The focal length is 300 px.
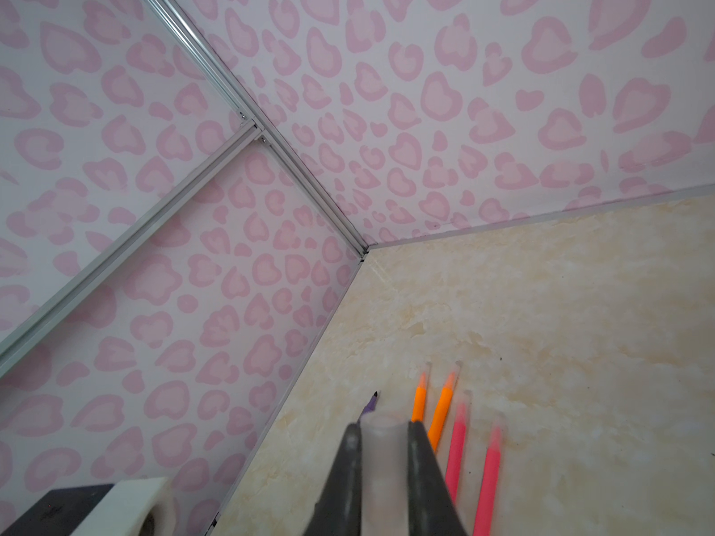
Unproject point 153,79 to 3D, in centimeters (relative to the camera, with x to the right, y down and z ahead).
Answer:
(-38.5, -33.6, 60.9)

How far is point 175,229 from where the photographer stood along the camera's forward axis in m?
0.621

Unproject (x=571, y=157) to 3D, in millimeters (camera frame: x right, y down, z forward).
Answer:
(335, -162, 441)

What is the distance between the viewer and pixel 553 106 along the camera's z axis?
0.409m

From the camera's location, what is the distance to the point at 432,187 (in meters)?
0.622

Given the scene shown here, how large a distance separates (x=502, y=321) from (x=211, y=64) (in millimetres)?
732

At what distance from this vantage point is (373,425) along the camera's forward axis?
0.279 ft

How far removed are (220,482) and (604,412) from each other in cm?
69.8

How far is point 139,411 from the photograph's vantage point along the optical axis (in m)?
0.571

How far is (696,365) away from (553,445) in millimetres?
154

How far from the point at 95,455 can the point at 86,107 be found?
545 millimetres

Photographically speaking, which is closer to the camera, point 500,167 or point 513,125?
point 513,125

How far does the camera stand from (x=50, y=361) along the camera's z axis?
19.90 inches

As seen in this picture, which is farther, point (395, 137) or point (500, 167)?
point (395, 137)

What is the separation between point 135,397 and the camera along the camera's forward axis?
0.567 metres

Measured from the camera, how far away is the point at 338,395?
1.813 ft

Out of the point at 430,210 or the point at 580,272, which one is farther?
the point at 430,210
